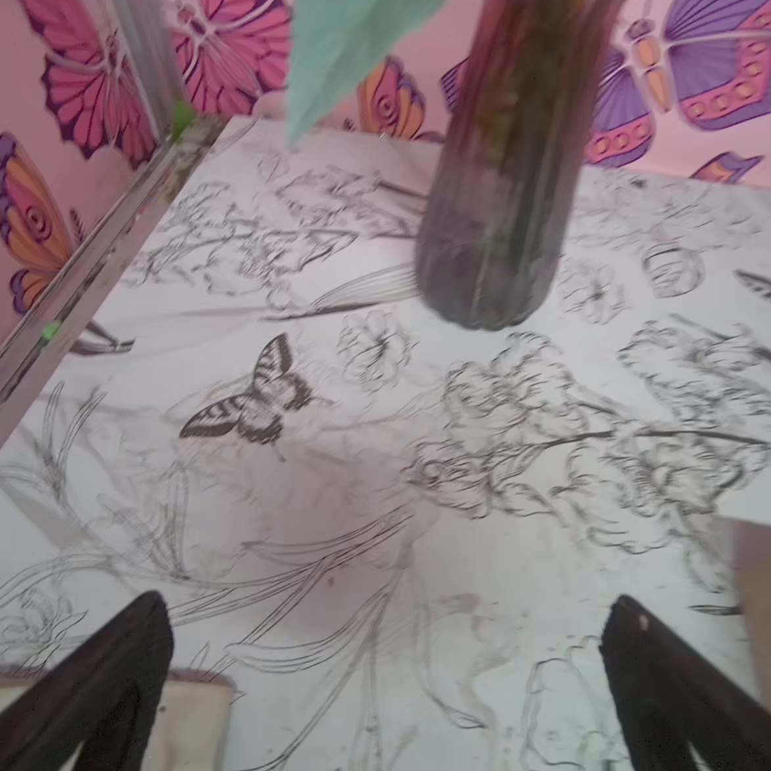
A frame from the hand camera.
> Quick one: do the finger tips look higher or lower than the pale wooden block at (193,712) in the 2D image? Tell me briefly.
The finger tips are higher in the 2D image.
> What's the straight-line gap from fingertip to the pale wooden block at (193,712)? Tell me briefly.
Close to 15.2 cm.
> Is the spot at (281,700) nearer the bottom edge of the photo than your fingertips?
Yes.
